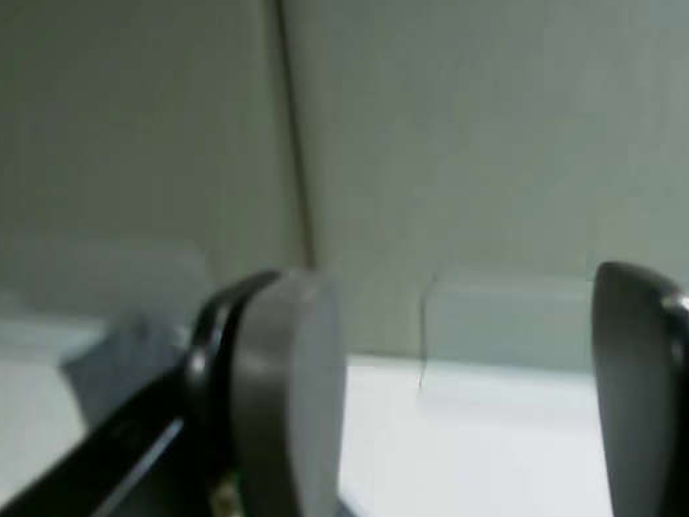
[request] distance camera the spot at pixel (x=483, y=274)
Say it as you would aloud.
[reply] sixty-seven centimetres
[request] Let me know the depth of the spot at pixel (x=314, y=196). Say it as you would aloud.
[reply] sixty-eight centimetres
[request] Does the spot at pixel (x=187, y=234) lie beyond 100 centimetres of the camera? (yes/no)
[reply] no
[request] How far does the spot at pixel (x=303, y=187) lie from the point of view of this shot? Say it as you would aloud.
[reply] sixty-eight centimetres
